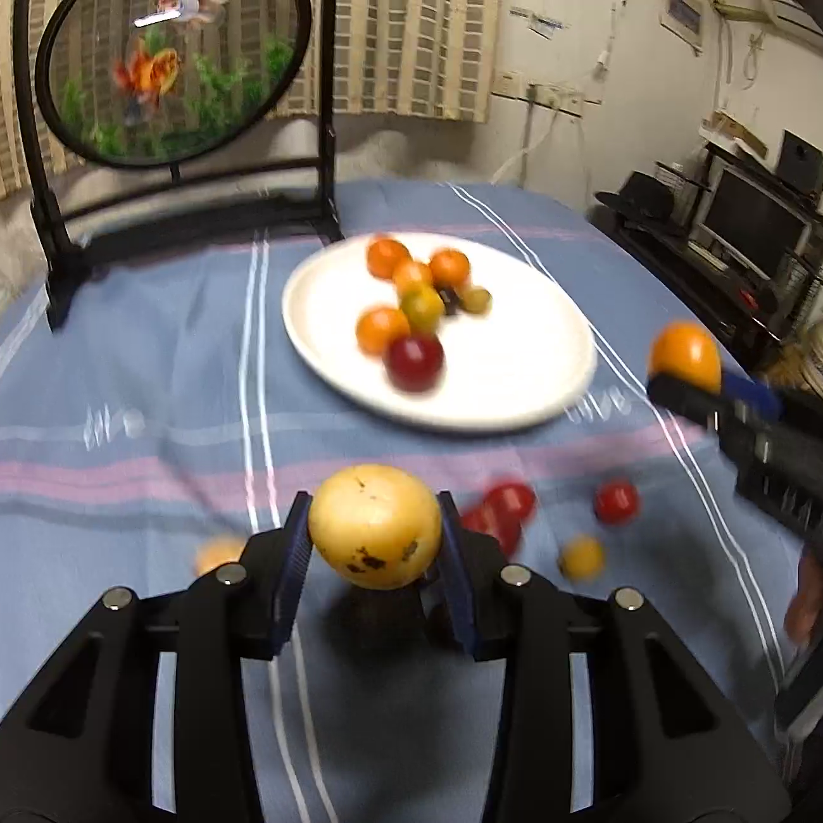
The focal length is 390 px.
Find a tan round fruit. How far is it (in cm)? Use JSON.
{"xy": [373, 518], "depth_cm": 9.2}
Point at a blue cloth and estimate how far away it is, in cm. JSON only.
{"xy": [88, 452], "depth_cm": 22.3}
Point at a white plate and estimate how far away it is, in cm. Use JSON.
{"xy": [517, 364], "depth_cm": 29.7}
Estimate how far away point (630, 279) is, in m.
0.40
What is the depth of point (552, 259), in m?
0.41
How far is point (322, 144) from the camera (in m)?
0.36
